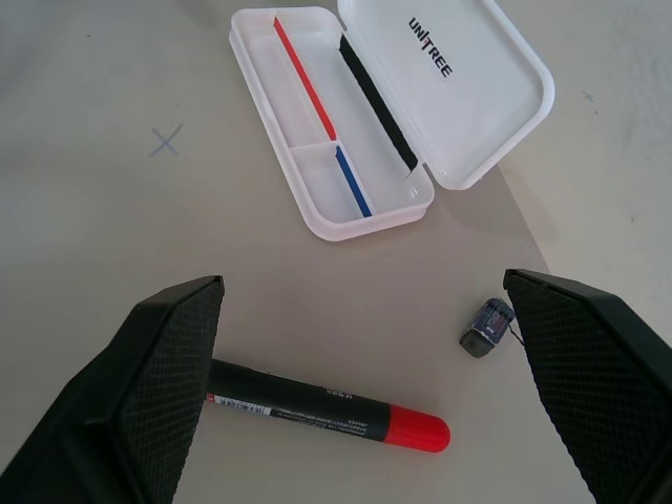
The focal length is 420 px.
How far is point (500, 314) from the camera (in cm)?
22.9
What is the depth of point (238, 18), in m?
0.29
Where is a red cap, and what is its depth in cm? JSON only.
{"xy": [418, 428], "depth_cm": 19.1}
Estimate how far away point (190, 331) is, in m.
0.08
